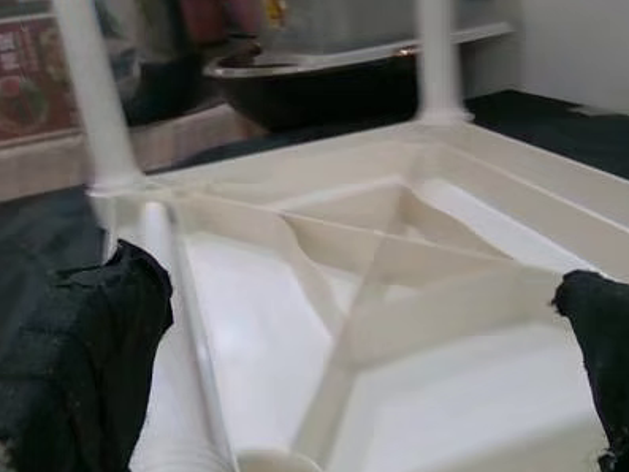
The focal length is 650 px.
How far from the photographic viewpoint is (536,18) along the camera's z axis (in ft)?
2.53

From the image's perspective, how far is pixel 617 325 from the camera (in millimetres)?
87

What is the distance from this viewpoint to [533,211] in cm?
41.5

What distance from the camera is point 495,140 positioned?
524 millimetres

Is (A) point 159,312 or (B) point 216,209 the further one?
(B) point 216,209

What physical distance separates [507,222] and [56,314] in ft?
1.27

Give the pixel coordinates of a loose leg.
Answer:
(171,366)

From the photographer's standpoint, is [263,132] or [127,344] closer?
[127,344]

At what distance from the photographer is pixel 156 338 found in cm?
10.1

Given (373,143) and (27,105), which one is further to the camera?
(27,105)

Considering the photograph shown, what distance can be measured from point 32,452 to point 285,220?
0.38 meters

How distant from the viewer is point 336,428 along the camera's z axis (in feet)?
0.80

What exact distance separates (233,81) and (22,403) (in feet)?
2.58

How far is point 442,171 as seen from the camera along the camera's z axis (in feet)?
1.78

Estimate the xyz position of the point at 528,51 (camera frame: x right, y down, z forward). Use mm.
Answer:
(270, -233, 796)

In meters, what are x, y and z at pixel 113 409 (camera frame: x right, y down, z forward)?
(-0.025, 0.021, 0.082)

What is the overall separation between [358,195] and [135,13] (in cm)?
67.5

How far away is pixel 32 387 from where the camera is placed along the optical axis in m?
0.07
